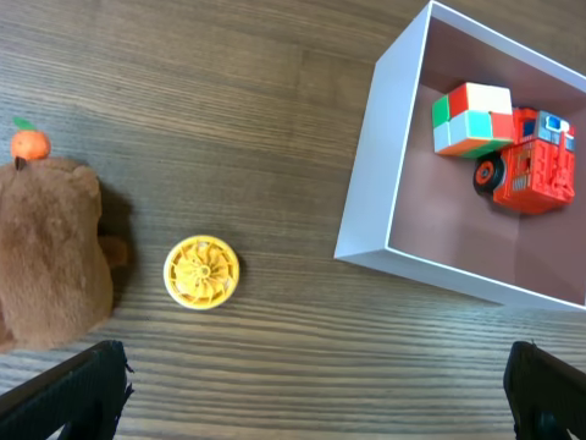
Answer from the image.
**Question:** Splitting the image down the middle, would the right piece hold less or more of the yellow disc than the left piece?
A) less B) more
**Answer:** A

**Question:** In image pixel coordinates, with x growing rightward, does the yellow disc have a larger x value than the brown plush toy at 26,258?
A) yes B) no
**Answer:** A

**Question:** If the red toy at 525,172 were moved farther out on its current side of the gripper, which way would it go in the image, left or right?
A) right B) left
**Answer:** A

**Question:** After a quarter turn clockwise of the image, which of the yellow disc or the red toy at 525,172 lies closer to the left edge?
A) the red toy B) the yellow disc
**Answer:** B

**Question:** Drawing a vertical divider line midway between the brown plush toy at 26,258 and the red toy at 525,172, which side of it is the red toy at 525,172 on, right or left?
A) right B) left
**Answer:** A

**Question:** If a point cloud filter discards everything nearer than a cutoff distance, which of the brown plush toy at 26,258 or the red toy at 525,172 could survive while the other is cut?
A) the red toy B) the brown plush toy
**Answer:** A

